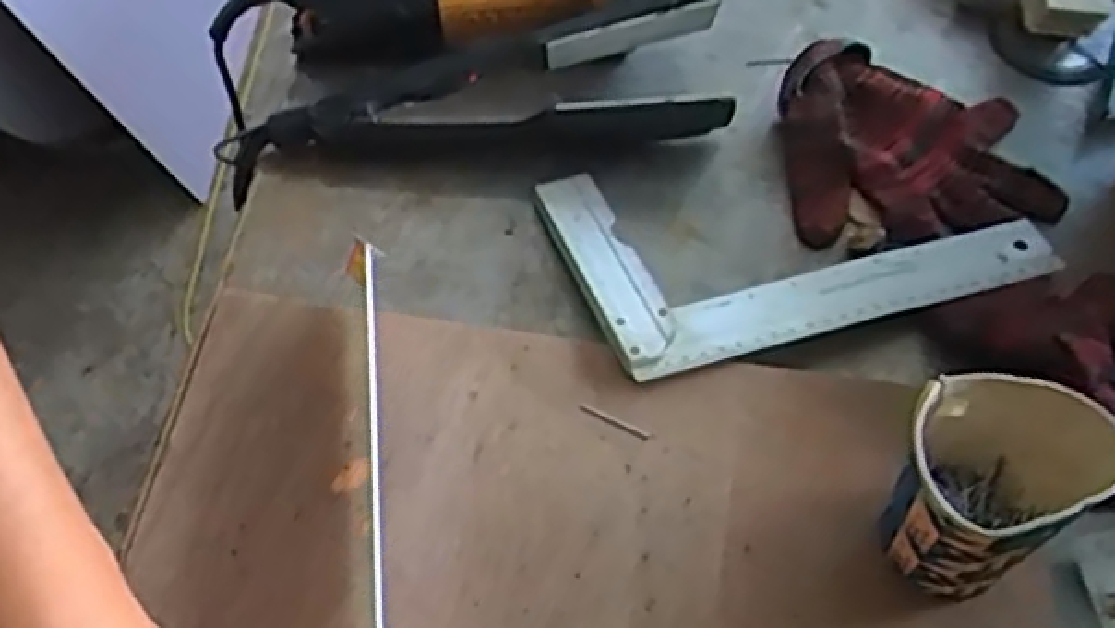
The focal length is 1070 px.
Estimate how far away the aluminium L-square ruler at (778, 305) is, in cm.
59.2
